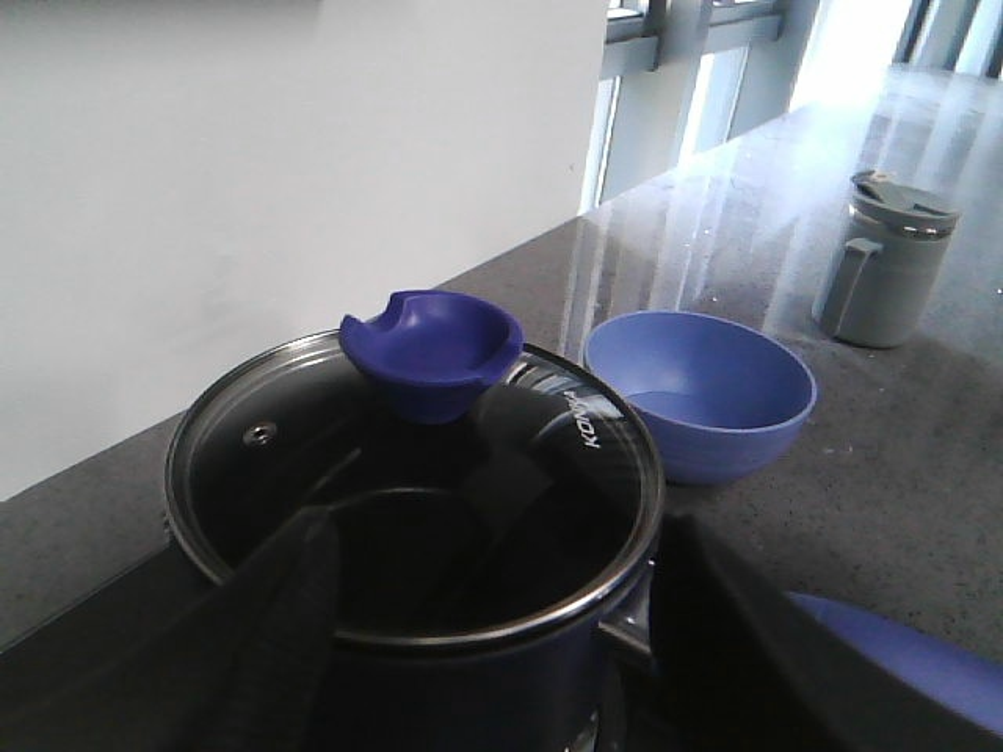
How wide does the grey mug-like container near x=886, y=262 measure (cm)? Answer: I'd put it at 8.9 cm.
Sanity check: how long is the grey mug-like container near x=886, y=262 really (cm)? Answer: It measures roughly 13.9 cm.
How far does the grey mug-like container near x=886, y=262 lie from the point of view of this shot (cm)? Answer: Roughly 64.1 cm.
